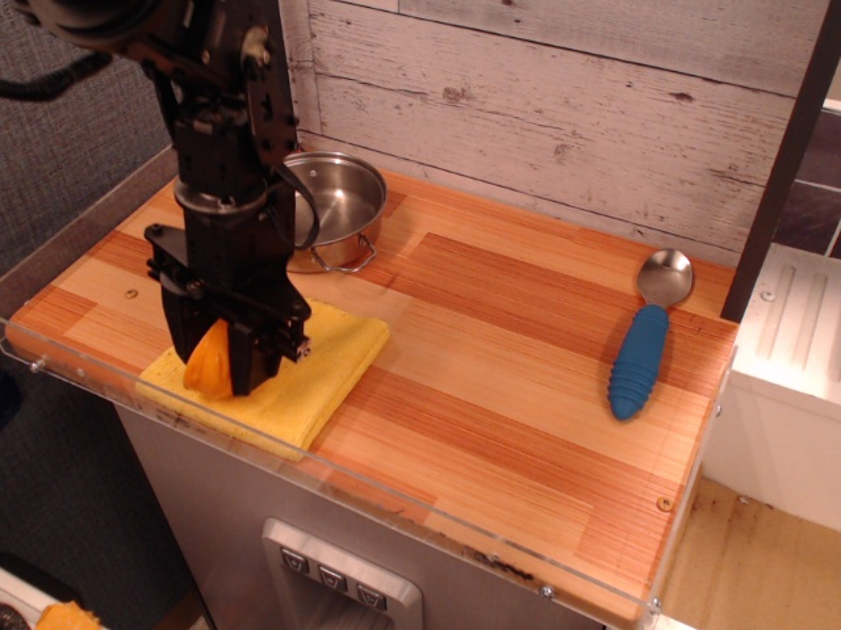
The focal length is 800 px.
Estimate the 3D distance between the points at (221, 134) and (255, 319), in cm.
9.0
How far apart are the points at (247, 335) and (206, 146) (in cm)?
8.8
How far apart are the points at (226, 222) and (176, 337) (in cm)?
9.0
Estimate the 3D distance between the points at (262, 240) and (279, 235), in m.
0.012
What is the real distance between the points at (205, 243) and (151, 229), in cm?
5.3
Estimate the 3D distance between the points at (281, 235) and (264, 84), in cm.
8.5
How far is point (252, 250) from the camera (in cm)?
36.5
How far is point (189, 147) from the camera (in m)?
0.328
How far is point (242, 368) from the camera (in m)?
0.380
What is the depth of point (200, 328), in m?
0.413
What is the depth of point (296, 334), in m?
0.364
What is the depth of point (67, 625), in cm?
25.8
